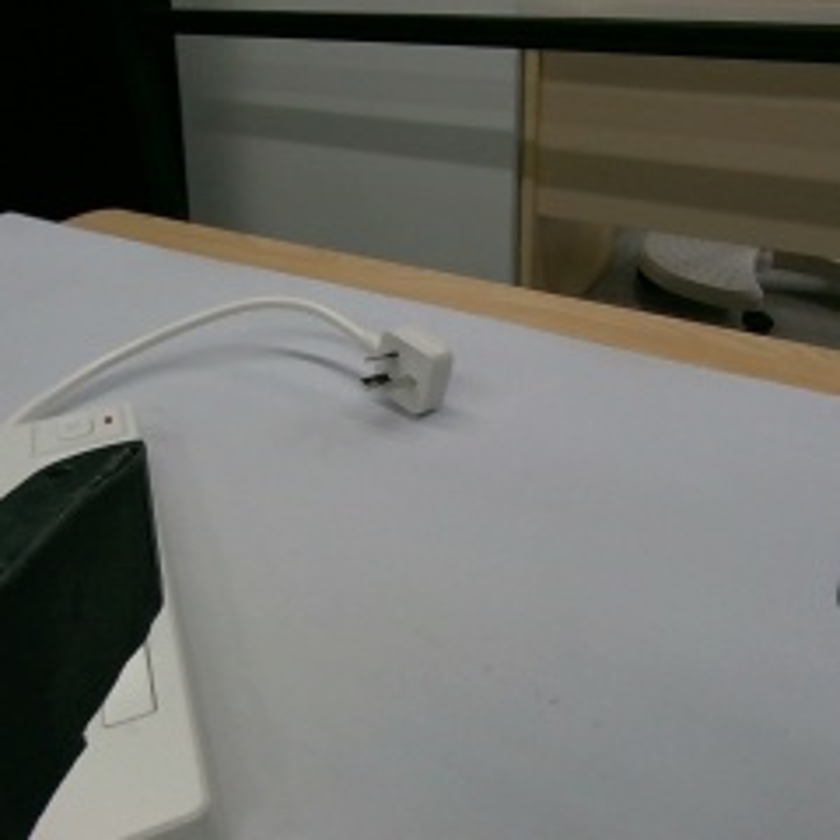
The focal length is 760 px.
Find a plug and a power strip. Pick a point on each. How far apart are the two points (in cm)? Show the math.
Plug: pixel (414, 358), depth ≈ 36.3 cm
Power strip: pixel (131, 796), depth ≈ 18.8 cm
Offset in the image plane ≈ 13.9 cm
Depth offset = 36.3 - 18.8 = 17.5 cm
Total distance = √(offset in the image plane² + depth offset²) = √(13.9² + 17.5²) = 22.3 cm
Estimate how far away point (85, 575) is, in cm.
7.7
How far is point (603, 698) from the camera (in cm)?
23.7
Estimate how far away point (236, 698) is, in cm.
24.0
